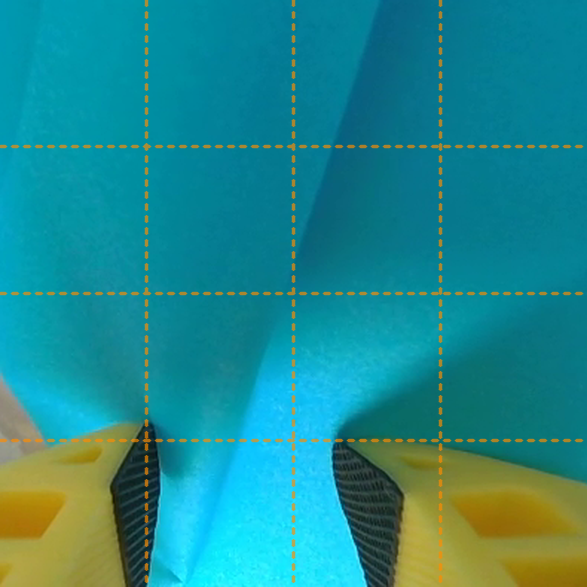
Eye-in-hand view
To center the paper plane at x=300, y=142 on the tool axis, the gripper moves 0.4 centimetres to the right and 5.4 centimetres up.
